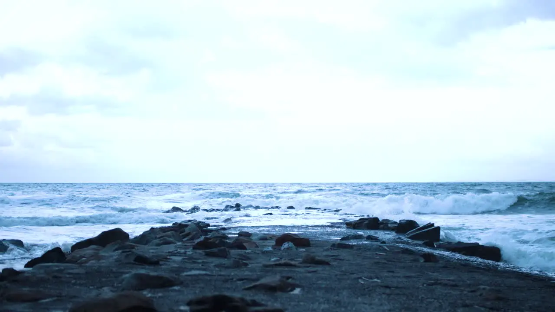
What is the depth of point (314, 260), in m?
5.902
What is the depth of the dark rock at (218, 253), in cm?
647.3
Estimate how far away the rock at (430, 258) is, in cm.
680.5
